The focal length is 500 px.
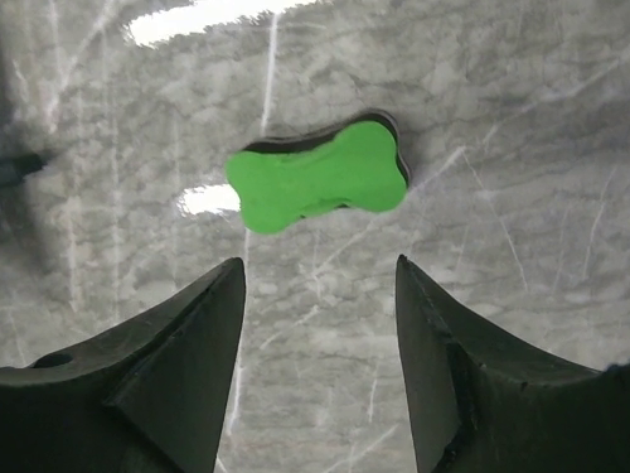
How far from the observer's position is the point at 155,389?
8.1 cm

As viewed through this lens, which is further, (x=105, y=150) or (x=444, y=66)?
(x=105, y=150)

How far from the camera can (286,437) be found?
0.297 metres

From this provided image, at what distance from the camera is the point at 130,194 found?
0.828 feet

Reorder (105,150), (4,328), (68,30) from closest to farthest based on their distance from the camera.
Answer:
(68,30), (105,150), (4,328)

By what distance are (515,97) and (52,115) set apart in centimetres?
21.5

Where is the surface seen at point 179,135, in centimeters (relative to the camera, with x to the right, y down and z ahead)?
(-6.2, -4.7, 22.9)

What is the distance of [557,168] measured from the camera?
18.6cm

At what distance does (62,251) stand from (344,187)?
0.180m

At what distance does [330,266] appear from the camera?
236mm

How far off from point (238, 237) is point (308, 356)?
0.242 ft

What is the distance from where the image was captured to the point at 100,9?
0.213 metres

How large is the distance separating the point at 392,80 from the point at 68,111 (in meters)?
0.159

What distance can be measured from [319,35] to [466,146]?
7.3 cm

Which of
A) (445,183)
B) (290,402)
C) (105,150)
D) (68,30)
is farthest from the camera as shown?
(290,402)

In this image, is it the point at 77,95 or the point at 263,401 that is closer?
the point at 77,95

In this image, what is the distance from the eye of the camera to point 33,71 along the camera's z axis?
0.237 metres

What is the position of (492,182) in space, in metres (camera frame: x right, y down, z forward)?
(0.071, -0.022, 0.196)

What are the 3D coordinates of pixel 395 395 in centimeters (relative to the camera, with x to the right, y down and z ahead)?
(4.1, 8.2, 25.9)

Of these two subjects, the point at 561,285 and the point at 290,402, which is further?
the point at 290,402

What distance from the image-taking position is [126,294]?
0.284 meters

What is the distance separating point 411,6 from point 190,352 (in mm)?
144

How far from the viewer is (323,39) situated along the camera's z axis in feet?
0.626
